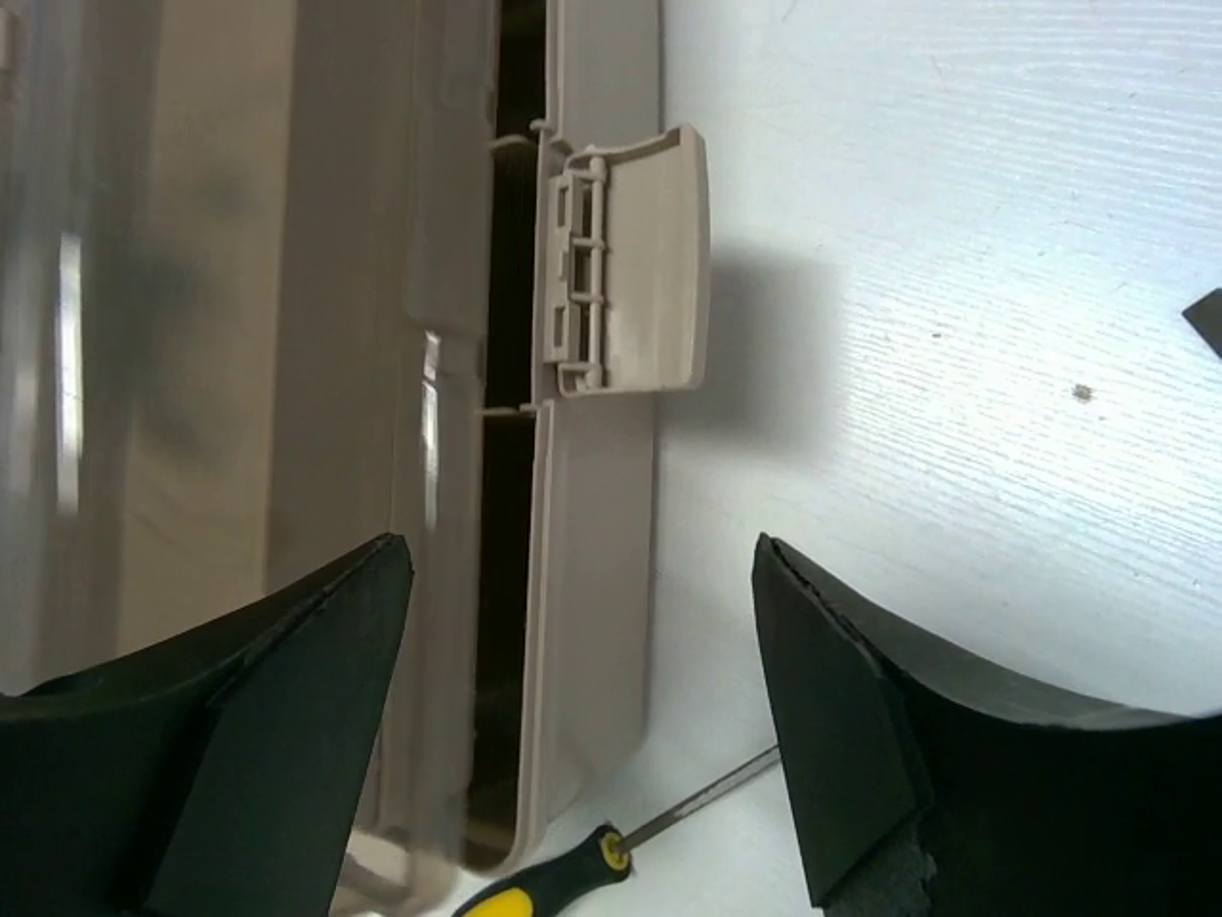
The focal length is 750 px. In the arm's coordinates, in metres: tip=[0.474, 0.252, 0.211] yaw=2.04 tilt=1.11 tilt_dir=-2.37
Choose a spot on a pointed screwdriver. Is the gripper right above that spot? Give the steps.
Pointed screwdriver: at (548, 887)
Spot straight below the gripper: (834, 564)
Error right in the image ≈ -0.136 m
Error up in the image ≈ -0.152 m
Image right, in the arm's axes = (cos(yaw), sin(yaw)) = (cos(2.04), sin(2.04)) = (-0.452, 0.892)
Image up, in the arm's axes = (-sin(yaw), cos(yaw)) = (-0.892, -0.452)
Move = error right × image right + error up × image up = -0.136 × (-0.452, 0.892) + (-0.152) × (-0.892, -0.452) = (0.197, -0.053) m
Target = tip + move = (0.474, 0.252) + (0.197, -0.053) = (0.671, 0.199) m
Distance to move = √(0.197² + (-0.053)²) = 0.204 m
Lined up (within 0.02 m)? 0.204 ≥ 0.02, so no
